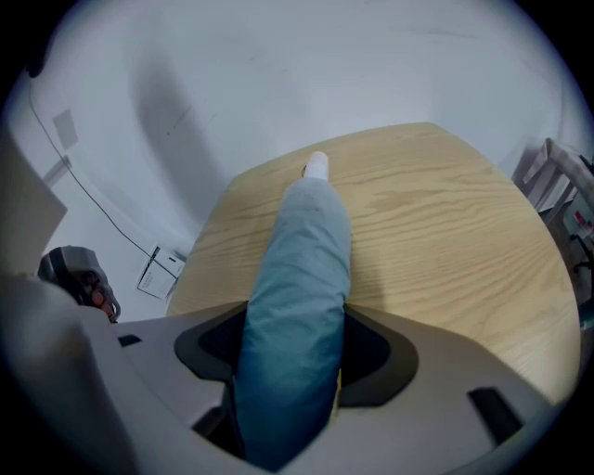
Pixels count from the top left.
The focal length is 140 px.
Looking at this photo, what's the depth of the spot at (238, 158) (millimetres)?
It's roughly 375 mm from the lens.
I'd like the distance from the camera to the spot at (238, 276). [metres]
It's about 0.180 m away.
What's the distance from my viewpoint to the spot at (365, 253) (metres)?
Its depth is about 0.132 m.
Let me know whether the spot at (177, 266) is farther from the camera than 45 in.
No.
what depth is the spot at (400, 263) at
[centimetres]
11.3 cm.
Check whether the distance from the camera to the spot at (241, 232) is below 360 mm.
Yes.
